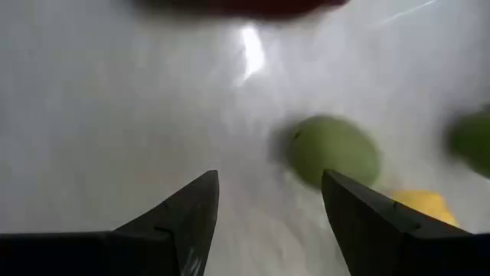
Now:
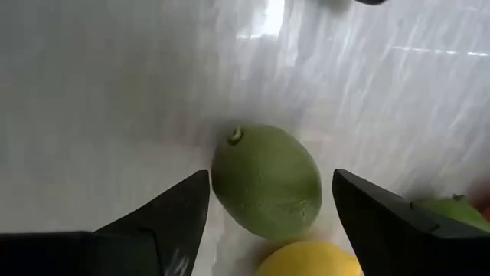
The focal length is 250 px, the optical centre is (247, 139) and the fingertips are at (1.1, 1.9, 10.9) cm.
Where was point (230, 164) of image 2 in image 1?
[303, 154]
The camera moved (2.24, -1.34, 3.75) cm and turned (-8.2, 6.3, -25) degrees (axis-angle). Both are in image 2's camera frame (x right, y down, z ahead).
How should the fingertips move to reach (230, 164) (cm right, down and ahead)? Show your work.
Match in image 1: (303, 154)
Lens distortion: small
With the camera's turn undone = (303, 154) rotated by (8.2, -6.3, 25) degrees = (272, 135)
Disparity in x = 272 - 230 = 42 px
Pixels from centre = 272 - 247 = 25 px
Depth = (focal length · move right - pixels from centre · move ahead) / disparity = (250 · 2.24 - 25 · 3.75) / 42 = (560 - 93.75) / 42 = 466.25 / 42 = 11.1 cm
Right of the camera = (x - centre x) · depth / focal length = (230 - 247) · 11.1 / 250 = -0.8 cm
Down from the camera = (y - centre y) · depth / focal length = (164 - 139) · 11.1 / 250 = 1.1 cm
From the fingertips = (right, down, depth) - fingertips = (-0.8, 1.1, 11.1) - (1.1, 1.9, 10.9) = (-1.9, -0.8, 0.2) cm
Between the fingers? yes
